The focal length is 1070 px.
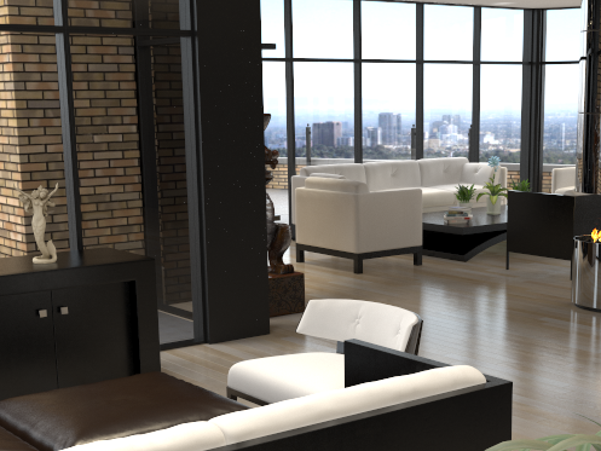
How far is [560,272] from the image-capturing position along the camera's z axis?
983cm

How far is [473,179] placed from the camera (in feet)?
43.6

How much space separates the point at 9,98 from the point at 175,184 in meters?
1.20

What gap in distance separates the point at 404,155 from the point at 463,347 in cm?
669

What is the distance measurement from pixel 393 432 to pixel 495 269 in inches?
286

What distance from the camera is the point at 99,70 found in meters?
6.71

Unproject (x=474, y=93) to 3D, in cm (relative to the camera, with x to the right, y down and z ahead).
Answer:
(227, -171, 1404)

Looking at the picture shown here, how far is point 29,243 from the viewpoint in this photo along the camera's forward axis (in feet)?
21.4

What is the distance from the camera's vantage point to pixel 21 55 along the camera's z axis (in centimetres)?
642

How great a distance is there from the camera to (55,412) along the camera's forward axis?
404cm

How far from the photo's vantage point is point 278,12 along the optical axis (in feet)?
39.9

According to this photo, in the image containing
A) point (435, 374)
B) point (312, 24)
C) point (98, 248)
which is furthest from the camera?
point (312, 24)

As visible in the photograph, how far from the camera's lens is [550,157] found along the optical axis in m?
14.6

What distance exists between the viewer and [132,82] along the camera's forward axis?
6838 mm

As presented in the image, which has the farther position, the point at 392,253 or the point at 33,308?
the point at 392,253

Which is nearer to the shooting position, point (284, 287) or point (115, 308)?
point (115, 308)

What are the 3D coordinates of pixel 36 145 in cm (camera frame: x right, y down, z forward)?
(-156, -46, 651)

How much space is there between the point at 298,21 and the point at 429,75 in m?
2.09

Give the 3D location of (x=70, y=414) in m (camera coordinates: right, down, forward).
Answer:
(-0.86, 0.71, 4.01)

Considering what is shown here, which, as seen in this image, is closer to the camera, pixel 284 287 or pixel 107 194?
pixel 107 194

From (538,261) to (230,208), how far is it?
4.36 m

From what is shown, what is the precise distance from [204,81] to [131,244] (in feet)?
3.77

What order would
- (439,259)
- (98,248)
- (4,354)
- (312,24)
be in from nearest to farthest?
(4,354) → (98,248) → (439,259) → (312,24)
